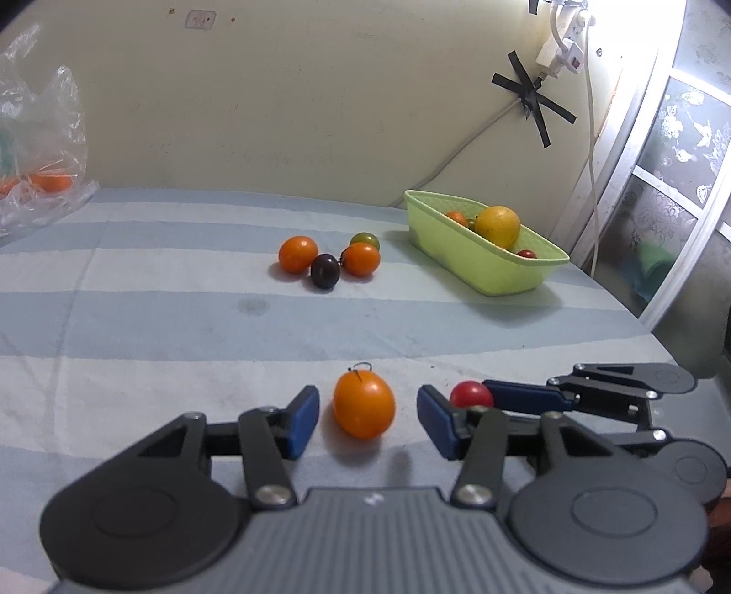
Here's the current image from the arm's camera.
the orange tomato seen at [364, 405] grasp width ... 0.030 m.
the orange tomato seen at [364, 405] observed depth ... 0.143 m.
